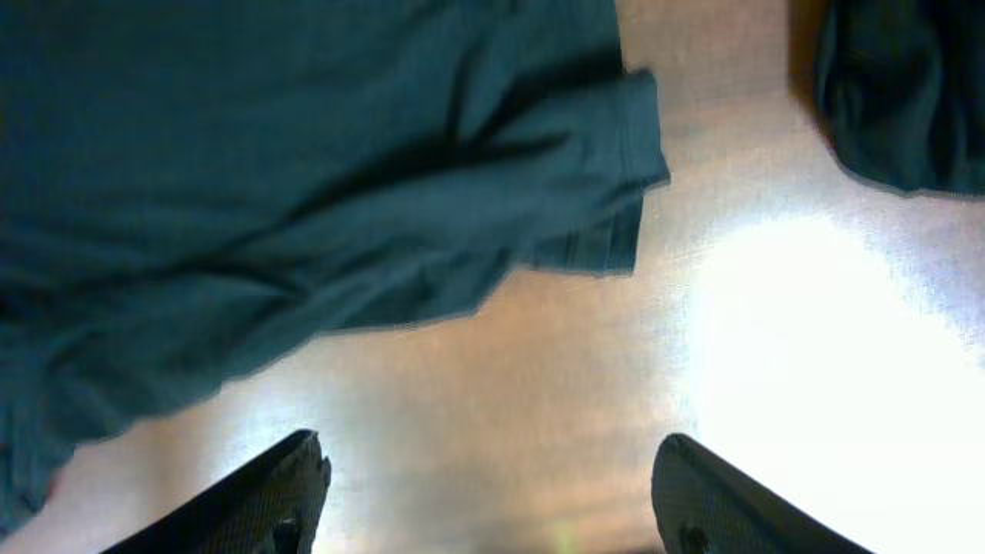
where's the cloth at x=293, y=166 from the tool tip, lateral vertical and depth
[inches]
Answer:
left: 5.0, then up: 0.1, then forward: 9.8
